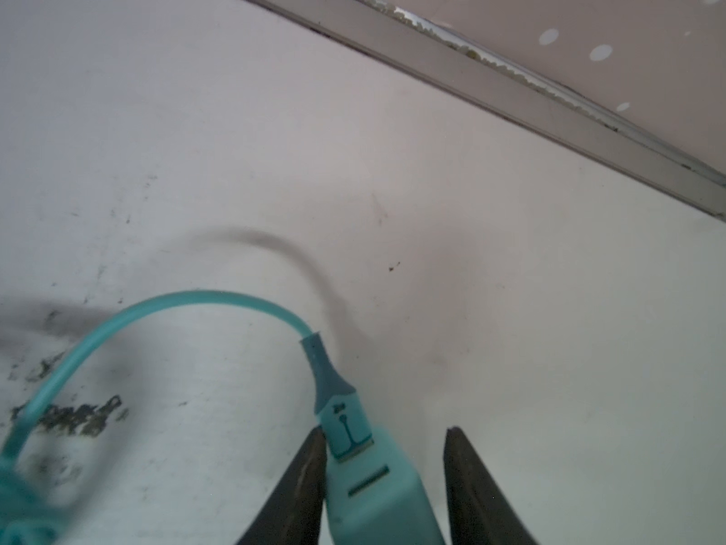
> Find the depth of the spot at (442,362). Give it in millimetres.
approx. 125 millimetres
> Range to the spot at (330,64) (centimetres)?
approx. 12.4 centimetres
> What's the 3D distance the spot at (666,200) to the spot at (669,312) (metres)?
approx. 0.060 metres
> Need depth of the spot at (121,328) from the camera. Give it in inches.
approx. 4.0 inches
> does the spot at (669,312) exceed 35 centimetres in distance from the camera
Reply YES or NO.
NO
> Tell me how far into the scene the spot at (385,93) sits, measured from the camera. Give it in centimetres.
approx. 12.8 centimetres
